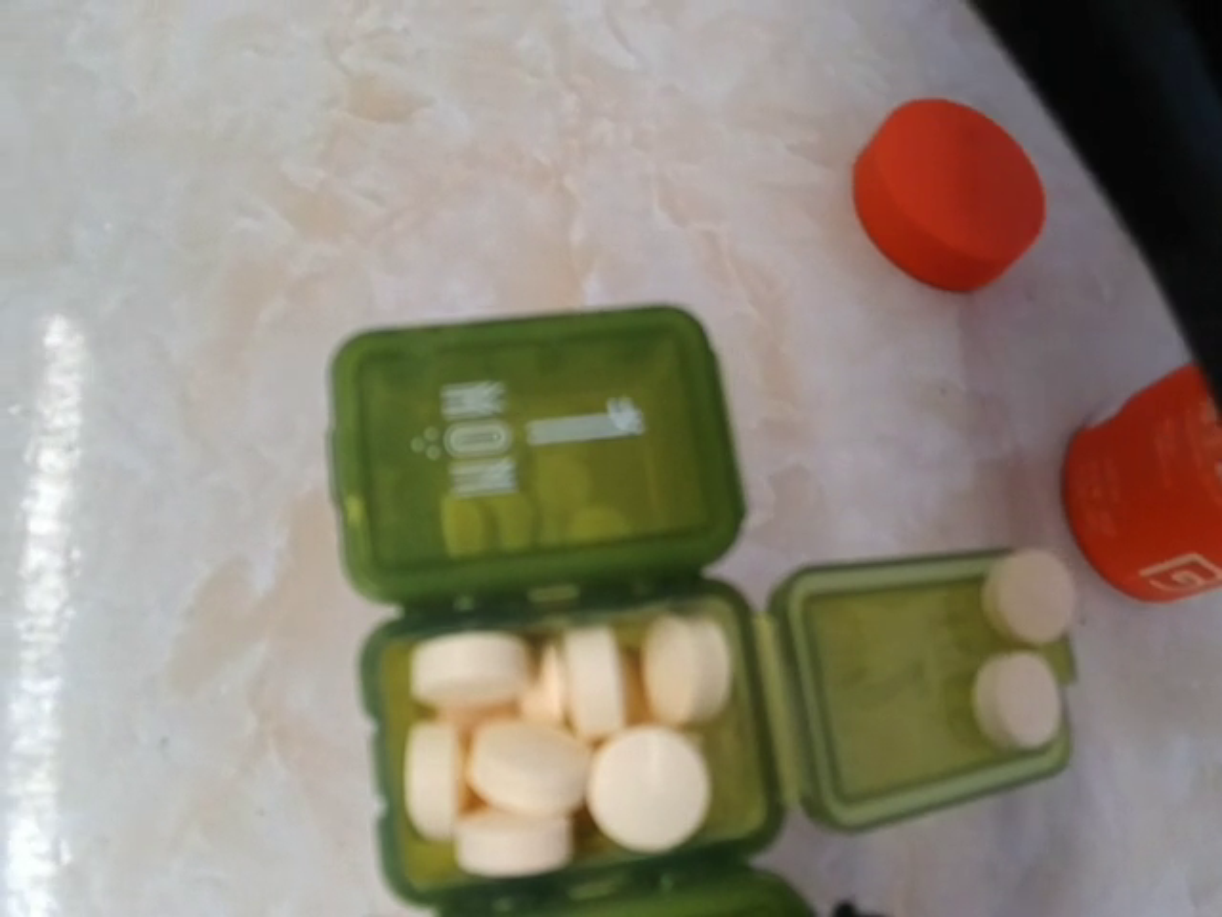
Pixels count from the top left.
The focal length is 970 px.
Of the pill box and the red cap, the shallower in depth is the pill box.
The red cap is approximately 1.9 in in width.
